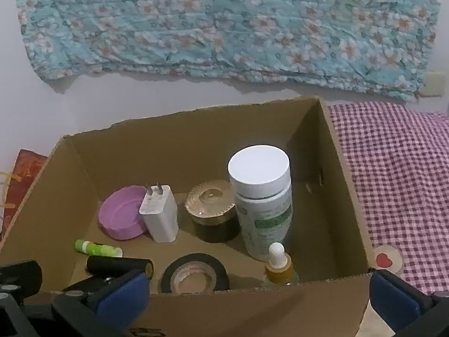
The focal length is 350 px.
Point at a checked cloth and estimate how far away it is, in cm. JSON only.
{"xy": [424, 198], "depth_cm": 36.6}
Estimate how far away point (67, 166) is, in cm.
35.9
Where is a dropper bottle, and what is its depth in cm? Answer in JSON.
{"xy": [279, 268], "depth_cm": 23.2}
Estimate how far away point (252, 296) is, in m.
0.196
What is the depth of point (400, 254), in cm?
31.9
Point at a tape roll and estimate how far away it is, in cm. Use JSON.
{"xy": [196, 273], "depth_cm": 32.1}
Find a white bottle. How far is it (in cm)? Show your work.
Position in the image: (265, 201)
Opposite edges: (236, 208), (292, 195)
Apparent size = √((292 − 236)² + (208 − 195)²) = 57 px
Physical size ≈ 4.7 cm
Distance = focal length × physical size ÷ apparent size = 350 × 4.7 ÷ 57 = 28.9 cm
